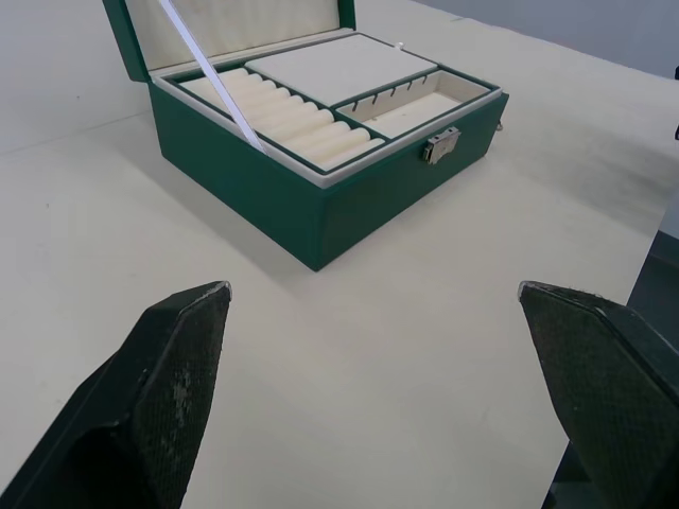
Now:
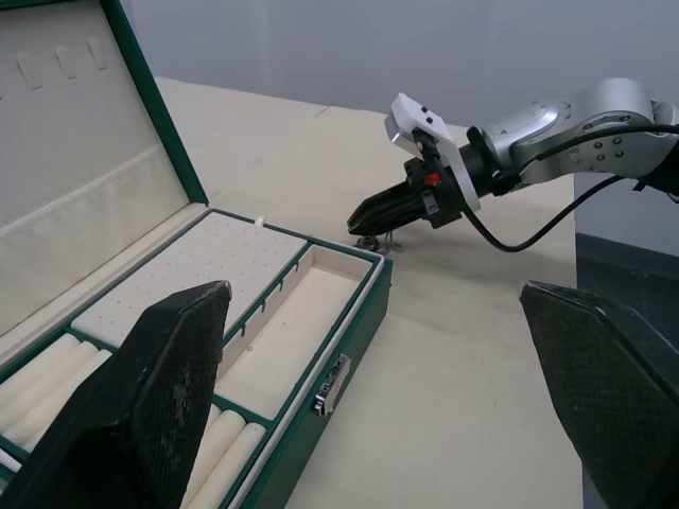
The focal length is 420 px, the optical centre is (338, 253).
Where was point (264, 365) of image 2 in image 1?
[386, 125]
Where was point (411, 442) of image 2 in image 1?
[487, 229]
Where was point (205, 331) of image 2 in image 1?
on the gripper
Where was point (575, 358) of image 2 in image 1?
on the gripper
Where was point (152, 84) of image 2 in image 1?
out of view
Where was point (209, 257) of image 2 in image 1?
[353, 57]
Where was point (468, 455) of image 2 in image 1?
[535, 249]
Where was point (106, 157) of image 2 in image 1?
out of view
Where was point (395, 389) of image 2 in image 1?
[481, 198]
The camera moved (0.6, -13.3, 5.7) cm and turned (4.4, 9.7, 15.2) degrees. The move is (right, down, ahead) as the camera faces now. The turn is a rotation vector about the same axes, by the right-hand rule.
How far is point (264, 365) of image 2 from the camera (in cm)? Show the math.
In image 1: (386, 125)
Lens distortion: small
Corrected for the turn = (386, 125) rotated by (-4.4, -9.7, -15.2) degrees = (285, 160)
Shift in y = 160 - 365 = -205 px
Pixels from centre = 160 - 253 = -93 px
Depth = (focal length * move down - pixels from centre * move ahead) / shift = (420 * (-13.3) - (-93) * 5.7) / (-205) = (-5586 - (-530.1)) / (-205) = -5055.9 / (-205) = 24.7 cm
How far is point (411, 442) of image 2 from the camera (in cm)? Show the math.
In image 1: (487, 229)
Lens distortion: small
Corrected for the turn = (487, 229) rotated by (-4.4, -9.7, -15.2) degrees = (404, 234)
Shift in y = 234 - 442 = -208 px
Pixels from centre = 234 - 253 = -19 px
Depth = (focal length * move down - pixels from centre * move ahead) / shift = (420 * (-13.3) - (-19) * 5.7) / (-208) = (-5586 - (-108.3)) / (-208) = -5477.7 / (-208) = 26.3 cm
